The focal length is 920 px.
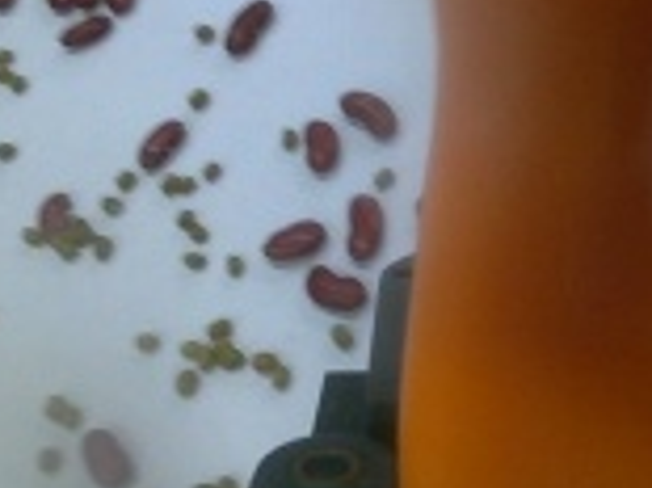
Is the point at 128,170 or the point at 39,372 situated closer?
the point at 39,372

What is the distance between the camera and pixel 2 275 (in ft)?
0.780

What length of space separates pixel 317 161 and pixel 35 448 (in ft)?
0.301

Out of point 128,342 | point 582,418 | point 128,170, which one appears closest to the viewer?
point 582,418

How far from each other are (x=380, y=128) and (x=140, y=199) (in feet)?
0.207

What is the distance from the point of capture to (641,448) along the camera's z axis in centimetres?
6.8

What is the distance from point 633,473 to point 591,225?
0.064 feet

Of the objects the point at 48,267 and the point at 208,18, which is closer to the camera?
the point at 48,267

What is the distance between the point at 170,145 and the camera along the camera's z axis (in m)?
0.240

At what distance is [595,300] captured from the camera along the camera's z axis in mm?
70

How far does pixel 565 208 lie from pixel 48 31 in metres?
0.231

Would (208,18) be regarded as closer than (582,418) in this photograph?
No

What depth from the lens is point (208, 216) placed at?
229mm

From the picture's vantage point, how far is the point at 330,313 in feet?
0.680

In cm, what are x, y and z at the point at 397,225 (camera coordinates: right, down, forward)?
(1.7, -0.4, 21.2)

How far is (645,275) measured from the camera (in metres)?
0.070

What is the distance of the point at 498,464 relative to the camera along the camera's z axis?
0.069 metres

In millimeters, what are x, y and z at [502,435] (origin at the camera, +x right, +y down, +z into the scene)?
(14, 15, 69)

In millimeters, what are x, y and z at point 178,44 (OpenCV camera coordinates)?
(-39, -54, 258)

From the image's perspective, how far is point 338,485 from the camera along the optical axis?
0.239 ft

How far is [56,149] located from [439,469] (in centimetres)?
20.2

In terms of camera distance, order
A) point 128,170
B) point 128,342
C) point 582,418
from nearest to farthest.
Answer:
point 582,418
point 128,342
point 128,170

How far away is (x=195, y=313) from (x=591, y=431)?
0.516ft
